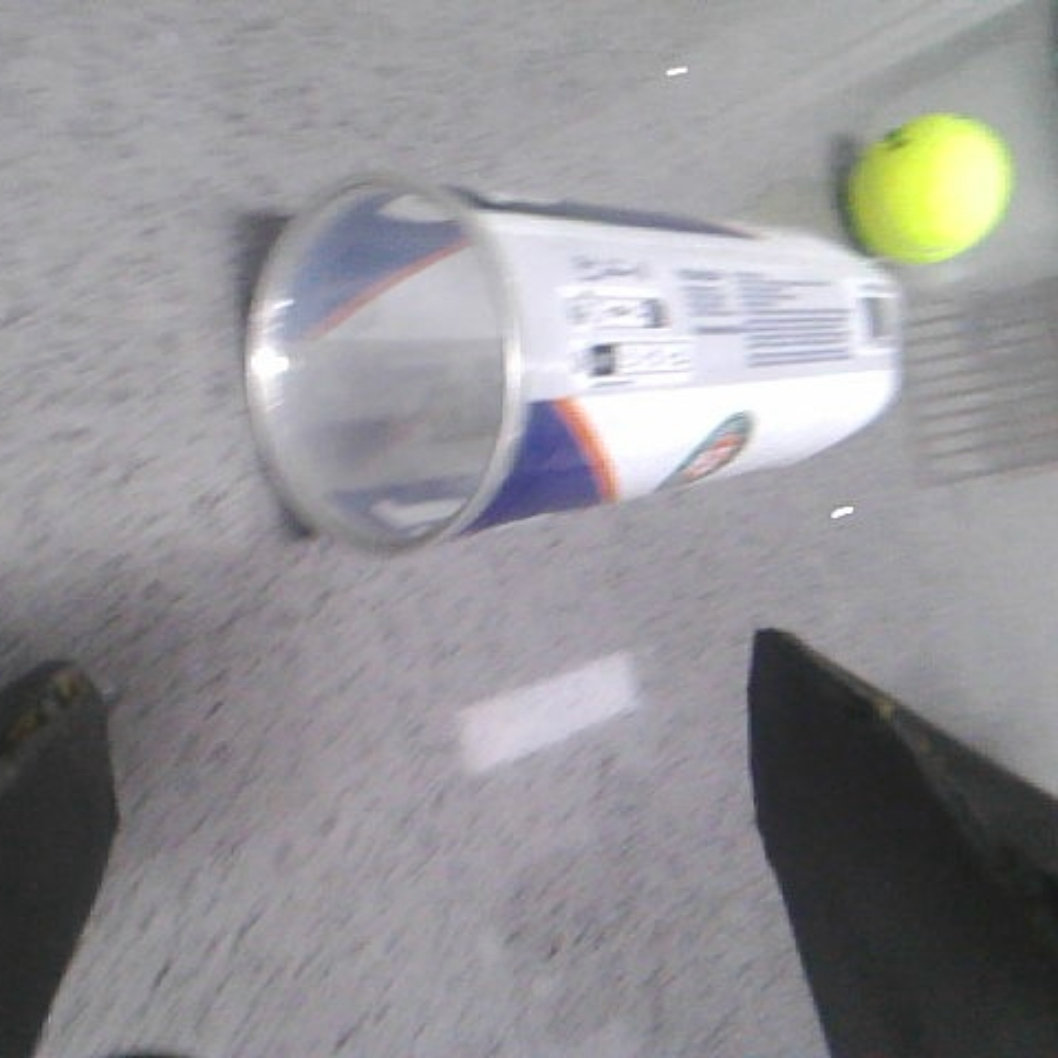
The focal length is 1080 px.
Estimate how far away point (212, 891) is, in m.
0.207
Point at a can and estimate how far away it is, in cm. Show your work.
Pixel: (629, 331)
Opposite edges: (551, 511), (594, 207)
Apparent span = √((594 - 551)² + (511 - 207)²) = 307 px
Actual span ≈ 6.5 cm
Depth = focal length · actual span / apparent span = 1080 · 6.5 / 307 = 22.9 cm
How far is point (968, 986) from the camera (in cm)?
7.5
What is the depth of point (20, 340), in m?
0.205
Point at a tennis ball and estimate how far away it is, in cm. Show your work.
Pixel: (933, 186)
Opposite edges: (930, 115), (930, 261)
Apparent span = 261 - 115 = 146 px
Actual span ≈ 6.4 cm
Depth = focal length · actual span / apparent span = 1080 · 6.4 / 146 = 47.3 cm
